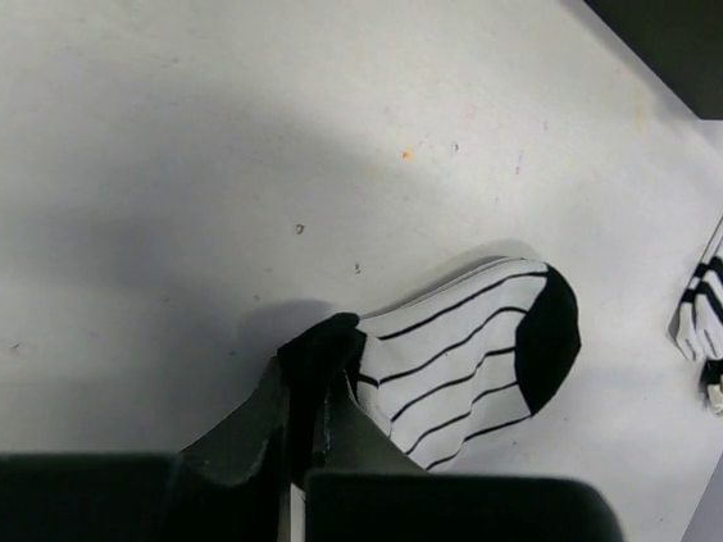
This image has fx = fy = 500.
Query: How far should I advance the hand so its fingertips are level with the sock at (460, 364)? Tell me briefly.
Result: The gripper's remaining advance to be level with the sock at (460, 364) is 3.0 cm.
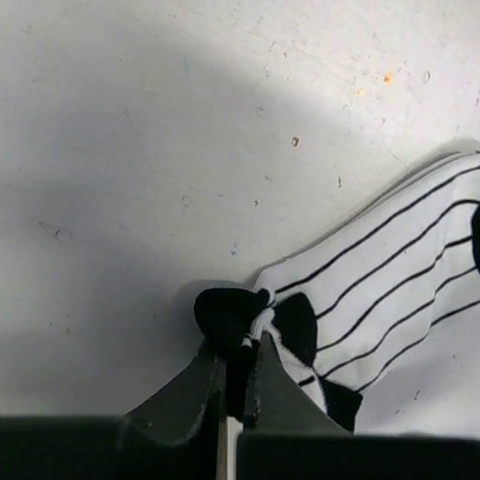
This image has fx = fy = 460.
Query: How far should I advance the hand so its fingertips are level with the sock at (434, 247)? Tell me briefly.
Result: The gripper's remaining advance to be level with the sock at (434, 247) is 5.8 cm.
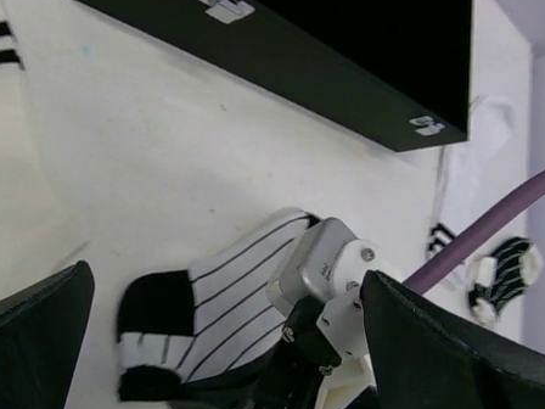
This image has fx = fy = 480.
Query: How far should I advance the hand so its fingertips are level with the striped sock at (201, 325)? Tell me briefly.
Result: The gripper's remaining advance to be level with the striped sock at (201, 325) is 7.1 cm.
